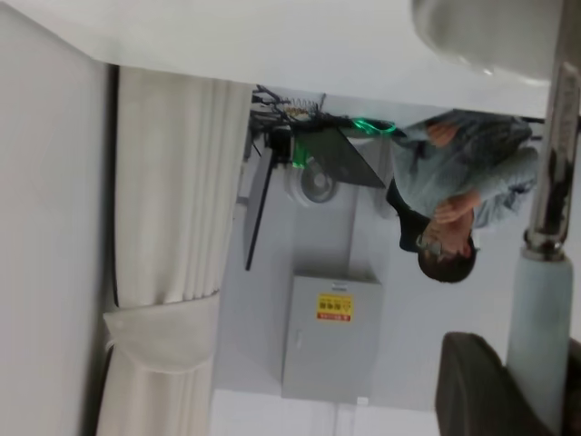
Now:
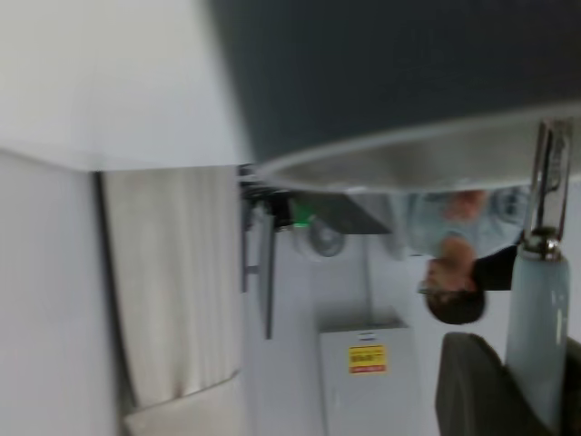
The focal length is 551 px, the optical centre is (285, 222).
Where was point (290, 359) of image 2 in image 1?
[261, 294]
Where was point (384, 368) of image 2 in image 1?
[349, 318]
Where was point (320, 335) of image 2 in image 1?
[294, 277]
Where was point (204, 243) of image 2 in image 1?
[209, 161]
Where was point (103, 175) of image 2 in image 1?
[119, 71]
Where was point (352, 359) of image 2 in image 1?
[321, 305]
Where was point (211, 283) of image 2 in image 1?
[208, 202]
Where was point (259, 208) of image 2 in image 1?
[260, 140]
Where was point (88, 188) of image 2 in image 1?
[102, 81]
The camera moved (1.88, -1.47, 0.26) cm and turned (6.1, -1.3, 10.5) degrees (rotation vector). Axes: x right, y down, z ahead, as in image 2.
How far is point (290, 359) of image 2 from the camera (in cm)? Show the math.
Same point in image 1: (261, 294)
Lens distortion: small
Corrected for the turn = (261, 294) rotated by (-6.1, 1.3, -10.5) degrees = (292, 356)
Parallax in y = 356 - 359 = -3 px, too small to triangulate
Depth by eye ≈ 359.1 cm
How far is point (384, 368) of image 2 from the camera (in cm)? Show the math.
Same point in image 1: (349, 318)
Lens distortion: small
Corrected for the turn = (349, 318) rotated by (-6.1, 1.3, -10.5) degrees = (386, 365)
Parallax in y = 365 - 368 = -3 px, too small to triangulate
Depth by eye ≈ 356.7 cm
